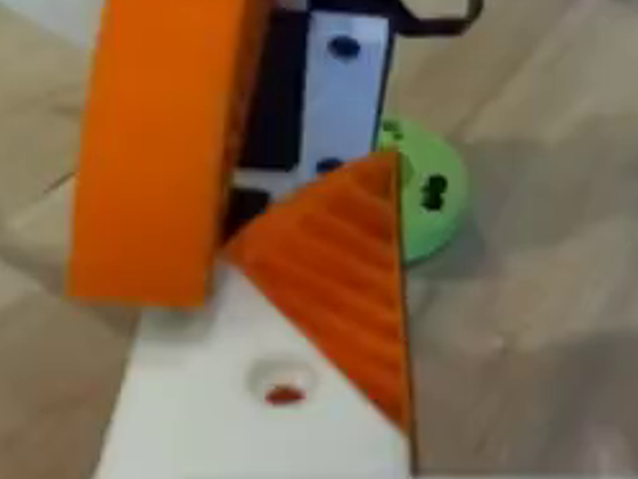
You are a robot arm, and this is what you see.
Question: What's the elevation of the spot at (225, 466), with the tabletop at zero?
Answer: 21.4 cm

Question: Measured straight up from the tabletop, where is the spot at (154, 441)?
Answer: 21.2 cm

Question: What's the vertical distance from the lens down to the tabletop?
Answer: 28.5 cm

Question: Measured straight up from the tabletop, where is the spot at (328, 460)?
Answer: 21.4 cm

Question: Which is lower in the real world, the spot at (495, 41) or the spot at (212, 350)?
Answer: The spot at (495, 41)

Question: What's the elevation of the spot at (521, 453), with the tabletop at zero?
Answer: 0.0 cm

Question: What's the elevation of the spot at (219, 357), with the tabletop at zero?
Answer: 21.1 cm

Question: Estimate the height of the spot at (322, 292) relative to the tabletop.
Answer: 20.9 cm

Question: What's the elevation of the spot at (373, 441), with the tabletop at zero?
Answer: 21.3 cm

